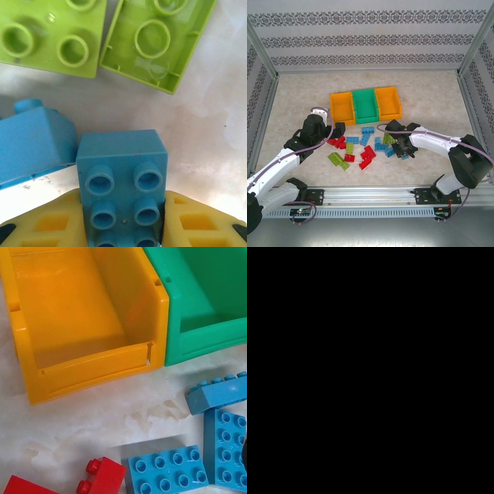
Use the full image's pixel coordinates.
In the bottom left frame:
Query: What's the lateral misalignment of the red lego @ x=109, y=481 relative to the jaws? In mm, please. Tell me briefly.
Result: Looks like 2 millimetres to the right.
Query: Would the gripper still be short of the red lego @ x=109, y=481 after advancing 140 millimetres in the direction it points?
Result: No
Query: alignment move for the blue lego @ x=165, y=475? In mm, please. Answer in a sentence.
Result: Translate 47 millimetres to the right and 120 millimetres down.
Query: Lateral offset direction of the green bin @ x=215, y=335 relative to the TCP: left or right? Answer in a sentence.
Result: The answer is right.
Query: How far does the green bin @ x=215, y=335 lie from the point of view of this shot? In mm, please. Tell me briefly.
Result: Close to 267 millimetres.
